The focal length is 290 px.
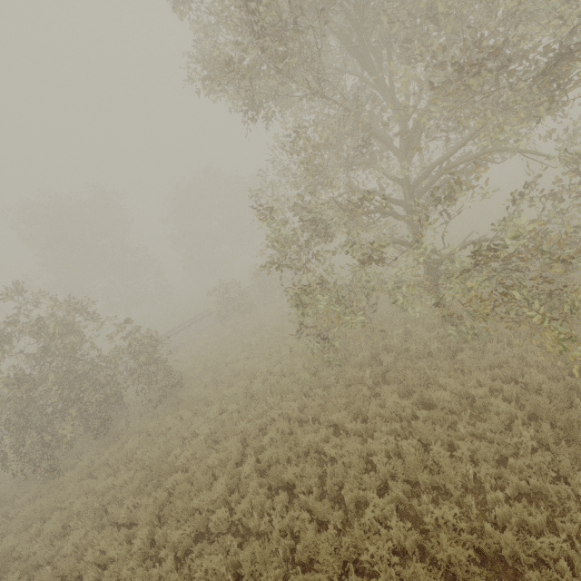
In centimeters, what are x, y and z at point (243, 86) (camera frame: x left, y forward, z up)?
(121, 750, 526)

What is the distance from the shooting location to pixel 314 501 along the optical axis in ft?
21.8

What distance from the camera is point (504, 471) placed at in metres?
5.70

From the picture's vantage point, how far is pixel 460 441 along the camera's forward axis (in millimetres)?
6578

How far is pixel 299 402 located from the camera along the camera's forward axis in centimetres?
1016

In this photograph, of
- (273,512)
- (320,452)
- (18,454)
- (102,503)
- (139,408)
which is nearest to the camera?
(273,512)

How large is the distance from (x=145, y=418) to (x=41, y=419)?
12.9 feet

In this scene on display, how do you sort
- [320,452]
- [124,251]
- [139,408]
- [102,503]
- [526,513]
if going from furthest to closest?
[124,251] > [139,408] > [102,503] > [320,452] > [526,513]

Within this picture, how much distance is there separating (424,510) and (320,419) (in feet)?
12.0

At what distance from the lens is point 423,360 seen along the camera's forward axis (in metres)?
9.17

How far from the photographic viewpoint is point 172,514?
7.56 metres

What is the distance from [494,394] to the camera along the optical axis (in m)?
7.77

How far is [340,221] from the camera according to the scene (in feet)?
28.0

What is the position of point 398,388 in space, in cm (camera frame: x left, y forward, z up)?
(-343, 926, -314)

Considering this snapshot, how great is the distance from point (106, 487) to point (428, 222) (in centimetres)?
1310

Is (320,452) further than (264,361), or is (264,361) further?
(264,361)

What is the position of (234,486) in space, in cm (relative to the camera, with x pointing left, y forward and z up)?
(159, 829, -558)

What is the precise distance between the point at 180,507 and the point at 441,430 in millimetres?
6907

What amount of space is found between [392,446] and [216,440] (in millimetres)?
6296

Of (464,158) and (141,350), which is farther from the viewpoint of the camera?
(141,350)

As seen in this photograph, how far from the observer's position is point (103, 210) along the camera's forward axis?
32188mm

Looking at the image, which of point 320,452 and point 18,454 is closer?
point 320,452

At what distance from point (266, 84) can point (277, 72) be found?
1002mm
